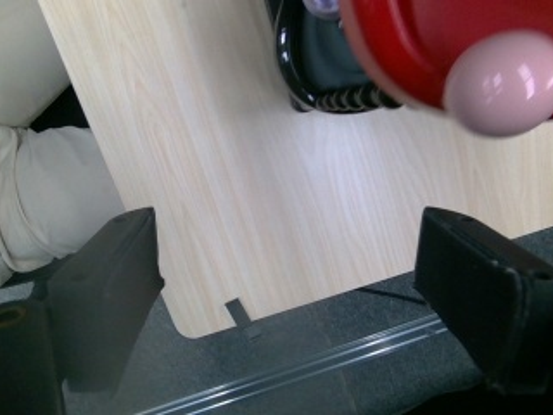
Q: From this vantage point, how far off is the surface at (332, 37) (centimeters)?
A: 32.6 cm.
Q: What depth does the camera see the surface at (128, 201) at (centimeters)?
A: 45.4 cm.
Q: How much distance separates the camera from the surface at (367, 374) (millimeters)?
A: 1313 mm.
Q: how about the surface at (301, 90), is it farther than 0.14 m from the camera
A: Yes.
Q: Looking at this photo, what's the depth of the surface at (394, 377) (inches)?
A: 52.1 in.
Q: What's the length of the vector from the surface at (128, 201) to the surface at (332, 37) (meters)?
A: 0.299 m.
